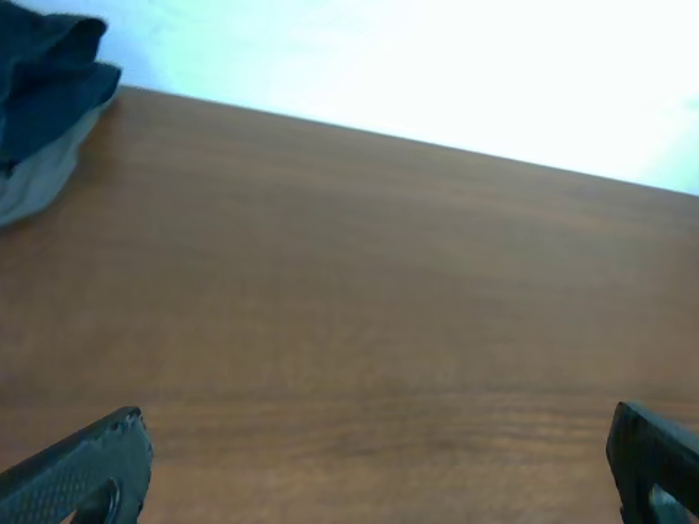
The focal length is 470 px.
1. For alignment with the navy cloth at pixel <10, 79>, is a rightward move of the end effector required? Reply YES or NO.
NO.
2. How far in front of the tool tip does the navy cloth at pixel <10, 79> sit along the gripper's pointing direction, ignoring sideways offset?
It's 28.6 centimeters.
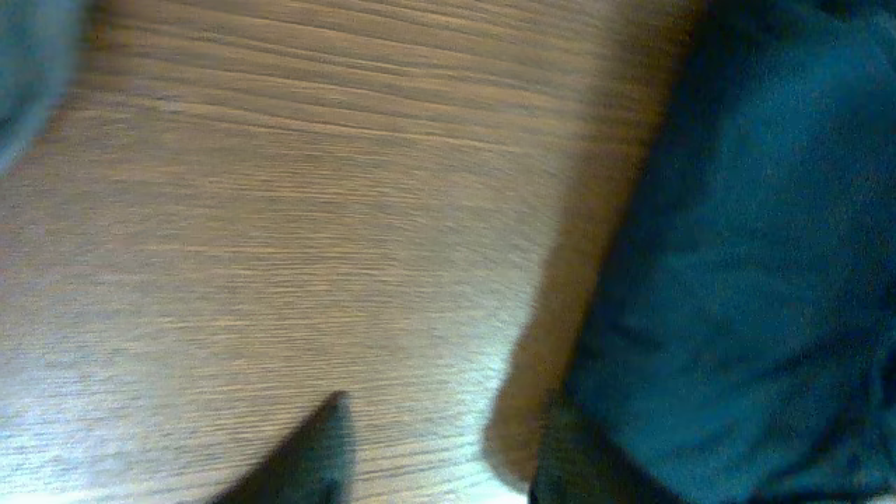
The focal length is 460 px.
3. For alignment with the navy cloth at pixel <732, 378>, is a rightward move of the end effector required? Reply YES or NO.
YES.
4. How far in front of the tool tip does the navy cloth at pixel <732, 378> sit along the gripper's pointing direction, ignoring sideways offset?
It's 9.4 centimeters.
